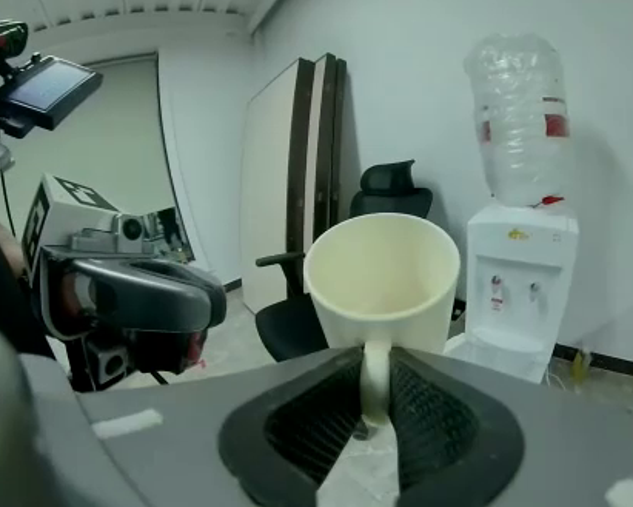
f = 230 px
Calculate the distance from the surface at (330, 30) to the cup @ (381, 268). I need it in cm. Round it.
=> about 192 cm
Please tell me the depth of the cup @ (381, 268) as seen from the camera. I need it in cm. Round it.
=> about 14 cm
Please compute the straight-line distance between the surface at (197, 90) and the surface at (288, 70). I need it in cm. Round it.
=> about 127 cm
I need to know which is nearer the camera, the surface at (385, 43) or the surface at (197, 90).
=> the surface at (385, 43)
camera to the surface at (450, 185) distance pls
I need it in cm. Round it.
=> about 97 cm
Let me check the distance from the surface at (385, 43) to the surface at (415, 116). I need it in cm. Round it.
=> about 49 cm
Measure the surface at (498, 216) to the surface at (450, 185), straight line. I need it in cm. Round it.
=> about 57 cm
